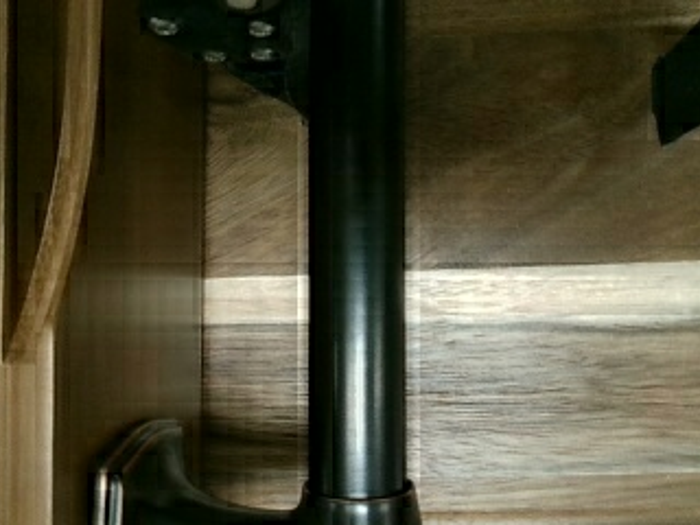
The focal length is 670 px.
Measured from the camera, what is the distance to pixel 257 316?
212 millimetres

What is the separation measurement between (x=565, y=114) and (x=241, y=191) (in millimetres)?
103

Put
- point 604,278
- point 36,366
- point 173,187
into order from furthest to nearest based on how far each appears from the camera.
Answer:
point 604,278 → point 173,187 → point 36,366

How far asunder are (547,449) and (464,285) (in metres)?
0.056

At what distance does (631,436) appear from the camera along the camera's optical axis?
0.674ft

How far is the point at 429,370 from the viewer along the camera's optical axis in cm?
20.8

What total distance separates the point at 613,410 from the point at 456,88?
0.358 feet

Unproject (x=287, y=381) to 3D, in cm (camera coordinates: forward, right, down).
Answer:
(21.1, -1.9, 3.7)

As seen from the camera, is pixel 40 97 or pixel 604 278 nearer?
pixel 40 97

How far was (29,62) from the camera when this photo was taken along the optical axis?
12.3cm

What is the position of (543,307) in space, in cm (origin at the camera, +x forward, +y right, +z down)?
(20.6, 5.9, 1.4)

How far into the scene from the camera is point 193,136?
20.1cm

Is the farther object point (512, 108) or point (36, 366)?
point (512, 108)

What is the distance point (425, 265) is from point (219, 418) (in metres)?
0.080

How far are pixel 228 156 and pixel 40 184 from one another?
3.71 inches

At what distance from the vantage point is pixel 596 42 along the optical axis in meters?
0.207

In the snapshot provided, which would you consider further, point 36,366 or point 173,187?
point 173,187

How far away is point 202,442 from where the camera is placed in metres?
0.210

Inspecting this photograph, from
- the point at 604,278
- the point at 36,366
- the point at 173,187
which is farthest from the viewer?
the point at 604,278

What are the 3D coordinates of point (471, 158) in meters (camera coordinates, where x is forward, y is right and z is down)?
(0.208, 0.038, -0.032)

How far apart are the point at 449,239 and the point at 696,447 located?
0.097m

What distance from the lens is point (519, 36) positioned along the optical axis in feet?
0.682

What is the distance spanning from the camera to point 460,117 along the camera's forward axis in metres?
0.209
